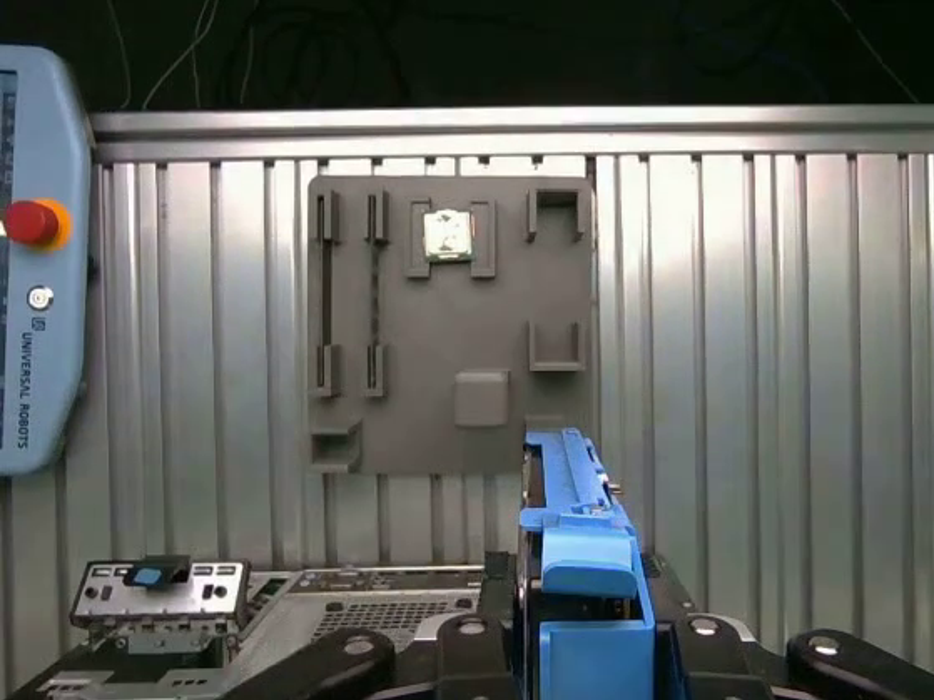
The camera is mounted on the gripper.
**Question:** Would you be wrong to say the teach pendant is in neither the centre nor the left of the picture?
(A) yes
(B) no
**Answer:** (A)

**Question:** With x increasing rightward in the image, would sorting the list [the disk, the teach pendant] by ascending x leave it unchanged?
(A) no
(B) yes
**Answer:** (A)

